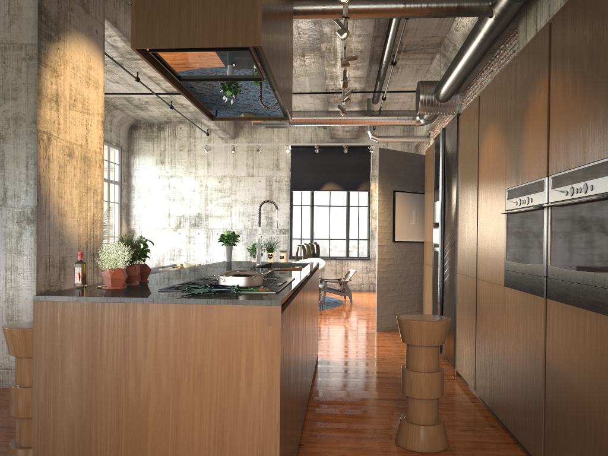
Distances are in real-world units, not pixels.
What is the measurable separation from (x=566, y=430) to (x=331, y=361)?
3816 mm

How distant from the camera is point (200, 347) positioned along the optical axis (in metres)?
2.57

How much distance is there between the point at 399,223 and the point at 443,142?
2489mm

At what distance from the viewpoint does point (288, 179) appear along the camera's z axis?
16383 mm

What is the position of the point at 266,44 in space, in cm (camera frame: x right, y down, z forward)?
(-20, -106, 278)

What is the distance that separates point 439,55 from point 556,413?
8713mm

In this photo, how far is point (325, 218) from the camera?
1642 cm

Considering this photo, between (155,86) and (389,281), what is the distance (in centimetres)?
780

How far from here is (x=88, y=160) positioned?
6.44 m

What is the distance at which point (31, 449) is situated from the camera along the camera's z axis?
3397mm

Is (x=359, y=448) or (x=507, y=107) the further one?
(x=507, y=107)

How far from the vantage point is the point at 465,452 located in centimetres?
388

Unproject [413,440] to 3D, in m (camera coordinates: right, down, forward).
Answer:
(0.81, 1.45, 3.90)

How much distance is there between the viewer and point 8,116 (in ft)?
17.6

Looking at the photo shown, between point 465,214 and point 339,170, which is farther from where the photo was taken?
point 339,170

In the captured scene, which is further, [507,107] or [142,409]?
[507,107]

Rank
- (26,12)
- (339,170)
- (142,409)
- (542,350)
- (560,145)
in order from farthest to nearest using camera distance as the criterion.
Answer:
1. (339,170)
2. (26,12)
3. (542,350)
4. (560,145)
5. (142,409)

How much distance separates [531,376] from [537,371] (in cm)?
12

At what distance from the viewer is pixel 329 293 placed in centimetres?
1521

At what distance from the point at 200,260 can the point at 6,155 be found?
445 inches

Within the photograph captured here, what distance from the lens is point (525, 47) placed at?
3.87 meters

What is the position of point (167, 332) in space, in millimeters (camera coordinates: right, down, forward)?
(-672, 431, 2583)

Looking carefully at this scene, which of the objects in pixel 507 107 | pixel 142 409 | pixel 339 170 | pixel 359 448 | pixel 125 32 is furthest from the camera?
pixel 339 170
